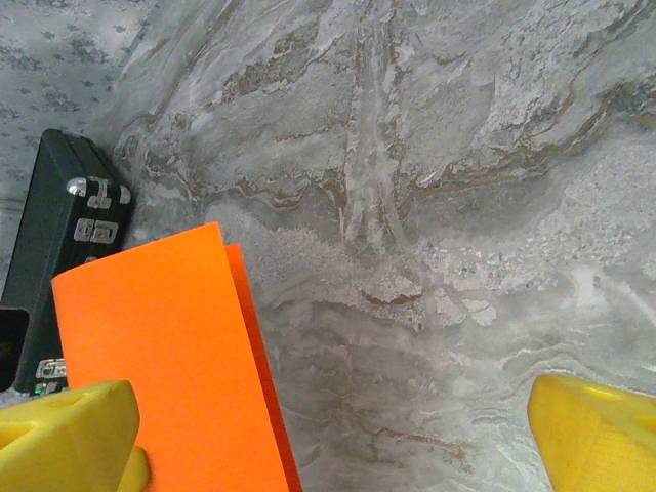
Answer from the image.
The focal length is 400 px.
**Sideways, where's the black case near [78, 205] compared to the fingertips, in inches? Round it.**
11 inches to the left

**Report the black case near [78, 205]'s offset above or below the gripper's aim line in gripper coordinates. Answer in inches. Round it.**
3 inches down

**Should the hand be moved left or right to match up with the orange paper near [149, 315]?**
left

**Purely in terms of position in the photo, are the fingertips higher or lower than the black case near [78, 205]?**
lower

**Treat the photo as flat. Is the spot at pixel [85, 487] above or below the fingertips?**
below

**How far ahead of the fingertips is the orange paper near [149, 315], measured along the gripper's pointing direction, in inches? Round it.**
around 3 inches

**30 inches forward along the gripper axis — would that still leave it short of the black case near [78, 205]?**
no

